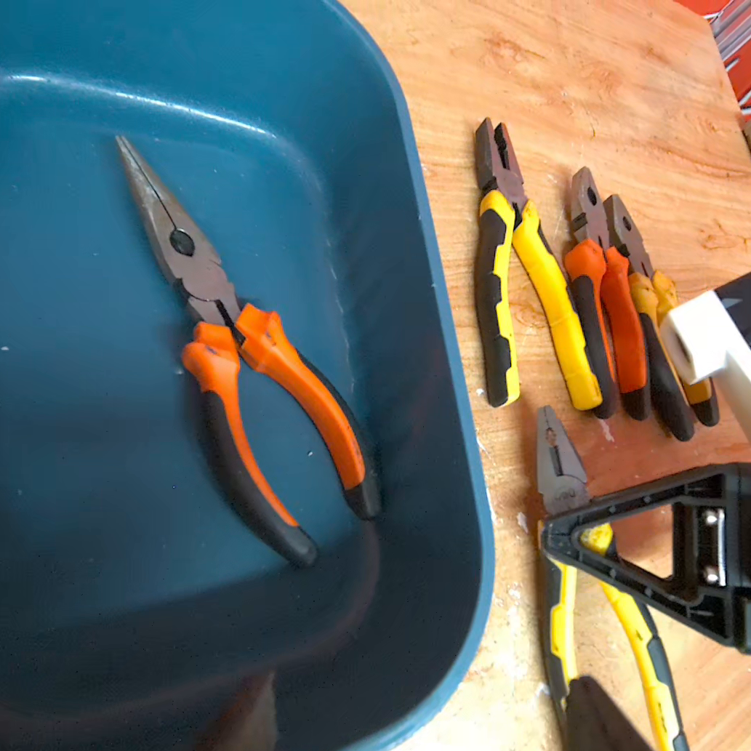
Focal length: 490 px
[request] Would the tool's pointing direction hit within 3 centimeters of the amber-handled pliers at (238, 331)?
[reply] no
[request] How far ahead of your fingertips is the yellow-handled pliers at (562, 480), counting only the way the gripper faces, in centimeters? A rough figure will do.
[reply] 14 centimeters
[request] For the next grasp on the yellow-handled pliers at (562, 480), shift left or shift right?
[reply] right
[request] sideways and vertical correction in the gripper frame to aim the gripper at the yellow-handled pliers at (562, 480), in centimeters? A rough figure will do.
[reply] right 7 centimeters and down 4 centimeters
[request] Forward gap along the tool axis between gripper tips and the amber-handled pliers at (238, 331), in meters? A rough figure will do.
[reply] 0.12 meters
